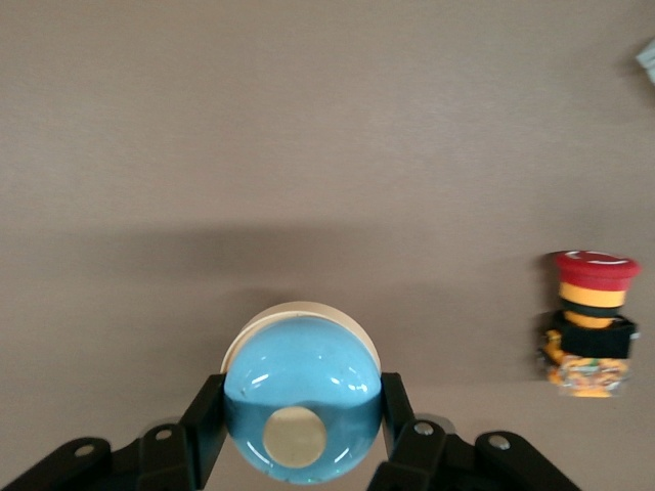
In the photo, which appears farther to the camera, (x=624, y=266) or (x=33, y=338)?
(x=33, y=338)

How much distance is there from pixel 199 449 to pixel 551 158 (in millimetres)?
223

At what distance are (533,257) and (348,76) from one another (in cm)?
14.8

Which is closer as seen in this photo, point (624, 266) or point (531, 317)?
point (624, 266)

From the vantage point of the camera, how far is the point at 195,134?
227 millimetres

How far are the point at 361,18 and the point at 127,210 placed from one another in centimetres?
17.3

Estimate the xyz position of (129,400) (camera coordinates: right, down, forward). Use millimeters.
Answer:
(-128, 98, 250)

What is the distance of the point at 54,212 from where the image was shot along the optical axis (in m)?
0.236

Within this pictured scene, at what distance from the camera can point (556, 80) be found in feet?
0.707

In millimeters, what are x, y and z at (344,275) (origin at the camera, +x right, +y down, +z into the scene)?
(9, 17, 233)

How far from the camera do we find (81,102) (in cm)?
22.6

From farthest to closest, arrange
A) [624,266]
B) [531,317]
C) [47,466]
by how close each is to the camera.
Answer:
[531,317], [624,266], [47,466]

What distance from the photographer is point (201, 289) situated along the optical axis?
23.8cm

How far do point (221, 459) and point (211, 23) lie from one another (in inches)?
10.38

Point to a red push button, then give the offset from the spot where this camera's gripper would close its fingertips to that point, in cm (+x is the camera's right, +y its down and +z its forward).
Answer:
(592, 327), offset (15.0, -1.7, 4.5)

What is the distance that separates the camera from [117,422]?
25.3cm

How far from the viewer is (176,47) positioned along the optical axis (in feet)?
0.723

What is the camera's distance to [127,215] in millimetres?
234
